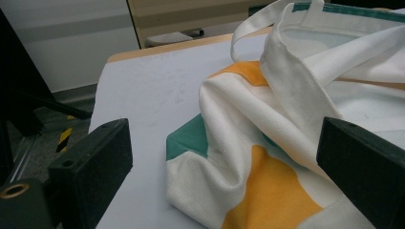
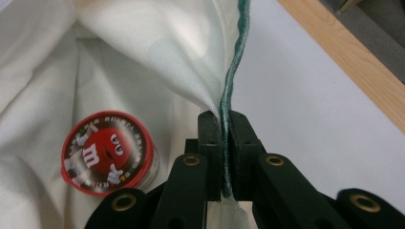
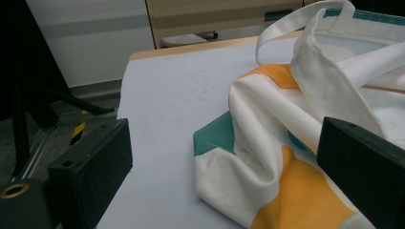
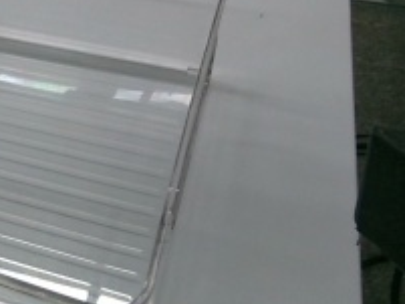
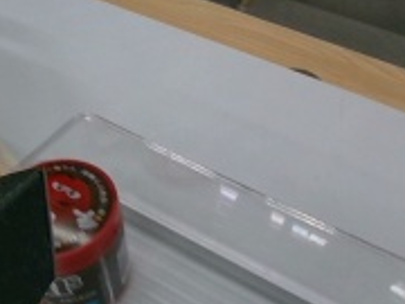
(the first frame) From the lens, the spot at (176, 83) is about 331 mm away.
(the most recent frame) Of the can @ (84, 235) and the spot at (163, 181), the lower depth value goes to the can @ (84, 235).
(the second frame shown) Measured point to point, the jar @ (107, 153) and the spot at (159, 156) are 80 mm apart.
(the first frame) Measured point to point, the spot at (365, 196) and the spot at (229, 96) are 132 mm apart.
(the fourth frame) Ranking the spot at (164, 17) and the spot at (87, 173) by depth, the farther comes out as the spot at (164, 17).
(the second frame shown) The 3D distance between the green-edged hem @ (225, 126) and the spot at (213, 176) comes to 27 mm.
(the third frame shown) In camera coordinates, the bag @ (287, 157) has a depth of 175 mm.
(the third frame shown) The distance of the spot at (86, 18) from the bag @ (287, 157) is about 1385 mm.
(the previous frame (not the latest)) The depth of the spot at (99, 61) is 250 mm.
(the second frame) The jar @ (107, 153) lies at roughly 150 mm from the camera.
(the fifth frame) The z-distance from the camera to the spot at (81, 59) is 464 mm.
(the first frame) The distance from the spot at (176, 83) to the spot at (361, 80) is 254 mm.
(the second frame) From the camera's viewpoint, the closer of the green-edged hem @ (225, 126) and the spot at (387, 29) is the green-edged hem @ (225, 126).
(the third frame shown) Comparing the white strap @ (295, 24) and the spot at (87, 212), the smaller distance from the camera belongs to the spot at (87, 212).
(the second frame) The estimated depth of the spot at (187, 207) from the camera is 52 mm.
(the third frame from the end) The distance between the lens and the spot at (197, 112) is 277 mm.
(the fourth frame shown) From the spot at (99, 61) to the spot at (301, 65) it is 117 mm.
